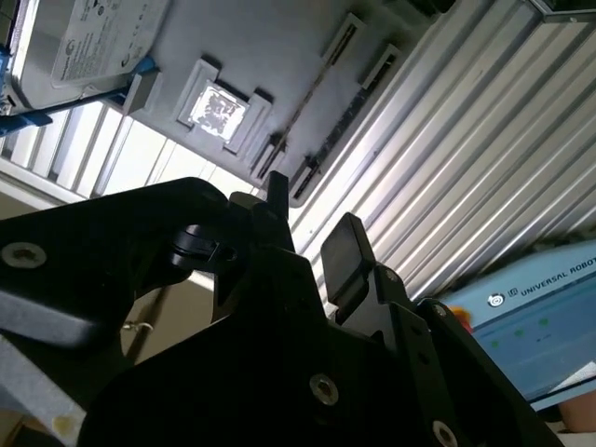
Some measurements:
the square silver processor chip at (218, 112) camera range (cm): 29
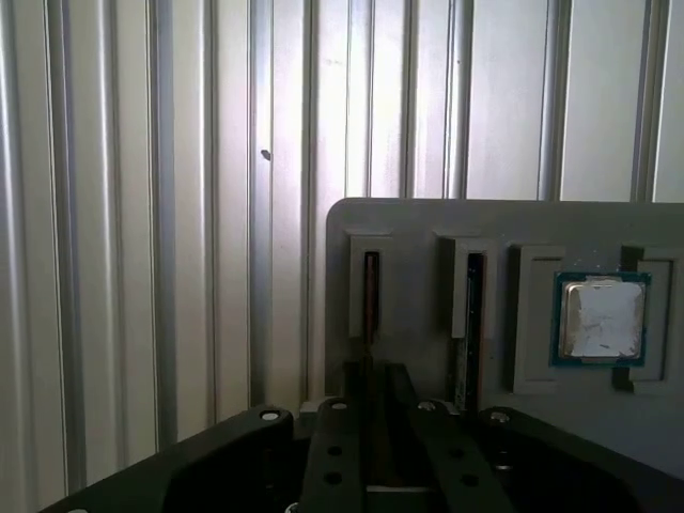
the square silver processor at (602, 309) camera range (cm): 16
